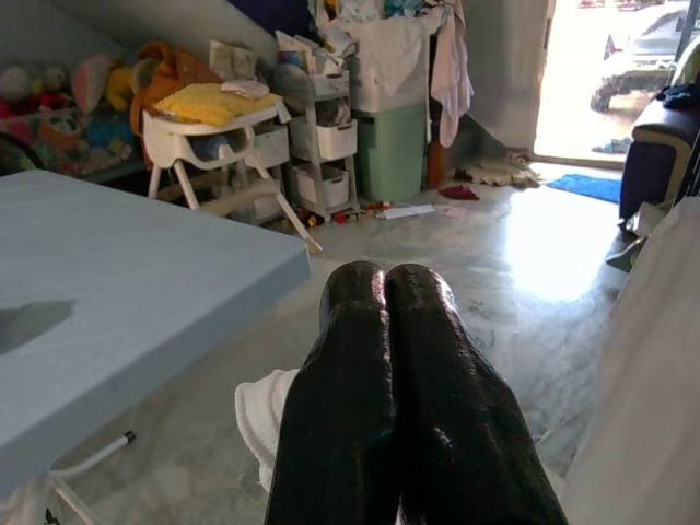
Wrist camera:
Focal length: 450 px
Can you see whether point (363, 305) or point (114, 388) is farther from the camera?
point (114, 388)
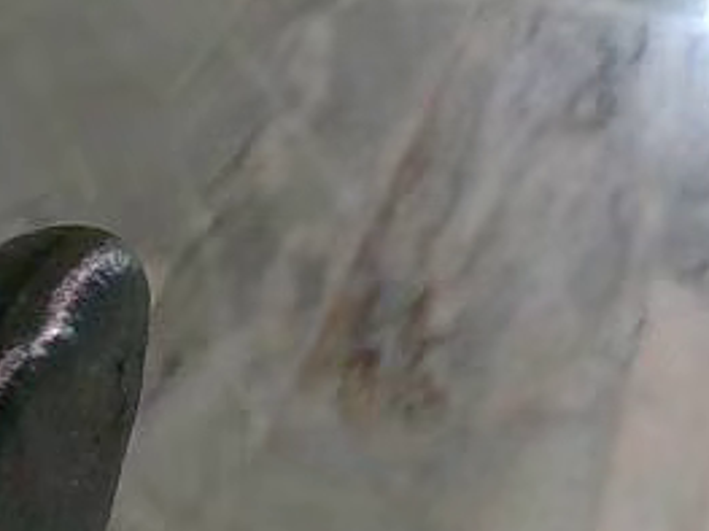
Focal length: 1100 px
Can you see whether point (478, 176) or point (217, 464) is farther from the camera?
point (478, 176)
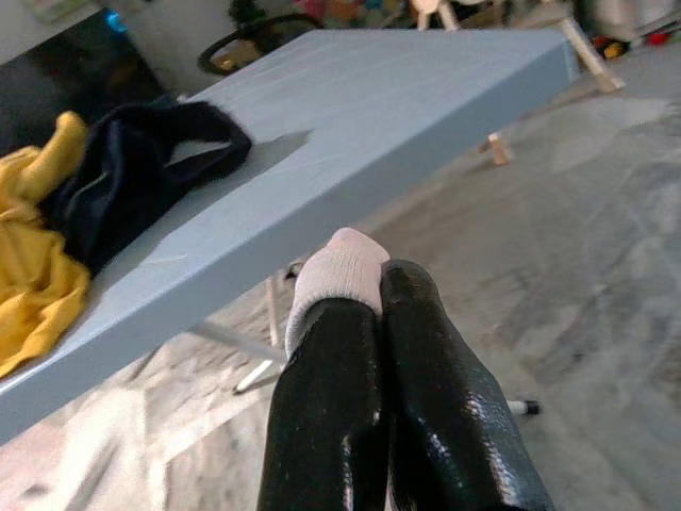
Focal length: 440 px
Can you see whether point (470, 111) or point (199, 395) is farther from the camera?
point (199, 395)
